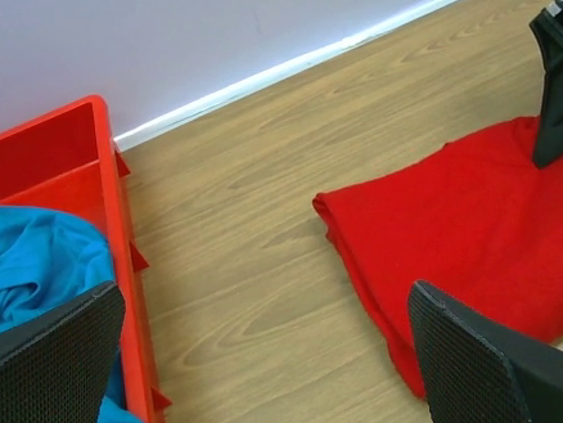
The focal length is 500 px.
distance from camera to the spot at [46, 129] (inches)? 22.8 in.
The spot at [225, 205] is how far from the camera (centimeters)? 52.8 cm.
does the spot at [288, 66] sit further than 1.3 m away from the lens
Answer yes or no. No.
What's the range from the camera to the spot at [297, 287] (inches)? 17.5 in.
